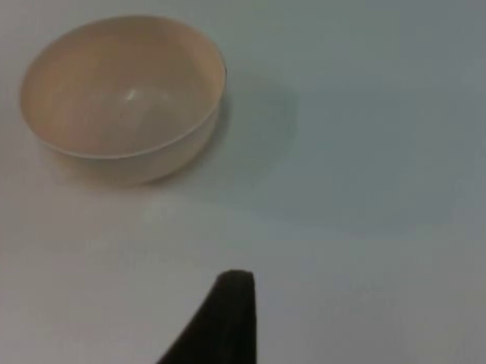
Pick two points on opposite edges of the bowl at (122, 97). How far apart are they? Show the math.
Actual span ≈ 14.2 cm
Opposite edges: (38, 55), (216, 124)
Apparent span = √((216 − 38)² + (124 − 55)²) = 191 px
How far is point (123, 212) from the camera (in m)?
0.459
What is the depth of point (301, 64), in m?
0.560
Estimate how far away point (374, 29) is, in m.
0.589
